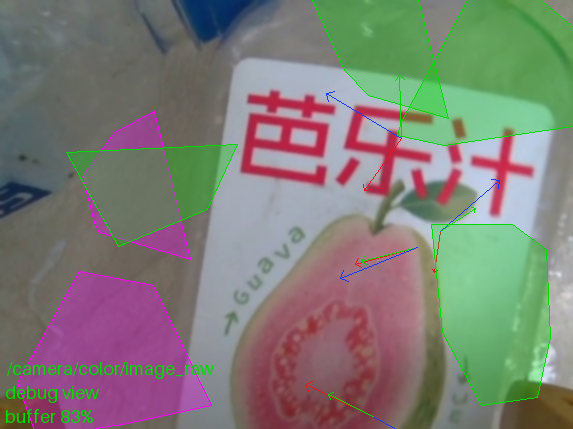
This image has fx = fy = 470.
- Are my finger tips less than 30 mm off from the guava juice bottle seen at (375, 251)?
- no
